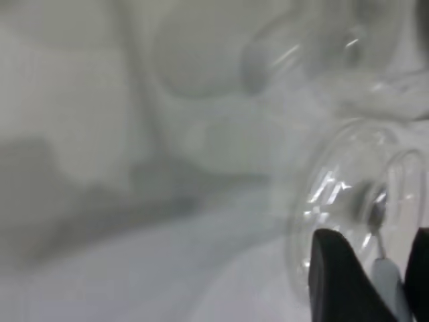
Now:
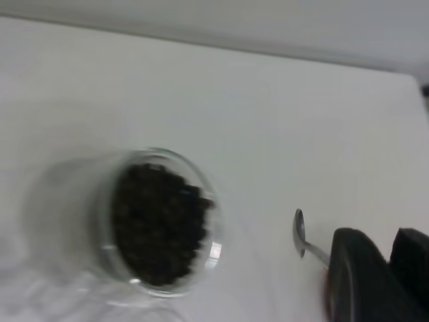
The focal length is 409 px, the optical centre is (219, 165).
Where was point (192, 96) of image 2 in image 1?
out of view
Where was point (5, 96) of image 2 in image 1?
out of view
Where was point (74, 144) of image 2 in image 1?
out of view
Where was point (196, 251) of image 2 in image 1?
out of view
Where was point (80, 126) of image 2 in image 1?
out of view
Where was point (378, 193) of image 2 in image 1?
out of view
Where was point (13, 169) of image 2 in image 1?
out of view
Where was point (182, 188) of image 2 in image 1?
out of view
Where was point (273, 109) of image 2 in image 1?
out of view
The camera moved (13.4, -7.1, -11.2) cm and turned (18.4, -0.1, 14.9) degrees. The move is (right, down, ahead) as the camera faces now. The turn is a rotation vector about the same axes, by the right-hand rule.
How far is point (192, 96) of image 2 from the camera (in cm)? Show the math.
Match in image 1: out of view, so can't triangulate
Depth ≈ 40.0 cm
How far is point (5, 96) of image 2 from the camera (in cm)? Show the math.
Match in image 1: out of view, so can't triangulate
Depth ≈ 27.4 cm
